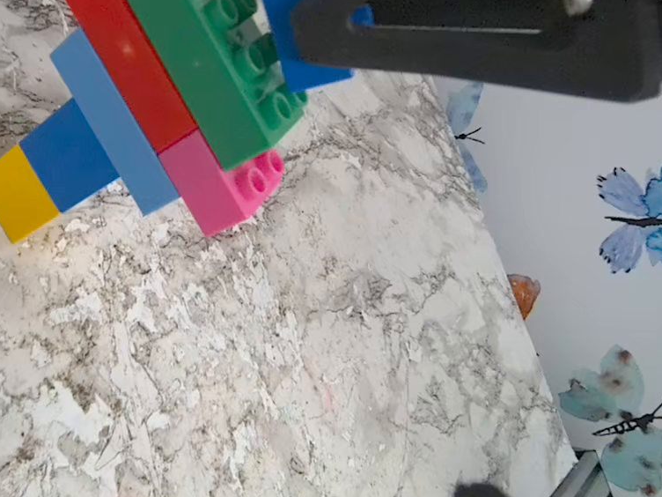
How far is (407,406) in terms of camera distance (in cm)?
47.9

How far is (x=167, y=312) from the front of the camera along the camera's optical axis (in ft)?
0.995

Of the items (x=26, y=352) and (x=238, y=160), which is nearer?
(x=238, y=160)

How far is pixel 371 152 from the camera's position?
1.864 ft

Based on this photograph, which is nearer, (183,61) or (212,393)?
(183,61)

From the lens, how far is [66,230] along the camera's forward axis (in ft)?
0.851

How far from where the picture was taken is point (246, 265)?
0.368 meters

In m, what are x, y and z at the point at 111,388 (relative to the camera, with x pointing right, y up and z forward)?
(-0.099, -0.060, 0.262)

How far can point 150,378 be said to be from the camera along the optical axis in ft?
0.926

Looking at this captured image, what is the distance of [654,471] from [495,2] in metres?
0.733

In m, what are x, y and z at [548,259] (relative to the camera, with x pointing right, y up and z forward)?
(0.245, -0.006, 0.829)

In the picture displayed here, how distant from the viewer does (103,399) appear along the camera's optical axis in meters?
0.256

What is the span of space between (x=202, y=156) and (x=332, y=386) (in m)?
0.262

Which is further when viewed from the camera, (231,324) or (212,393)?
(231,324)

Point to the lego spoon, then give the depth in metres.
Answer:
(156, 89), 0.162 metres

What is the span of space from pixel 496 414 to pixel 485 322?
0.084 meters

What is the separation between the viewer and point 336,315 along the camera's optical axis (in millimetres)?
436

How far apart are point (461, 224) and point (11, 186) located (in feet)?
1.757
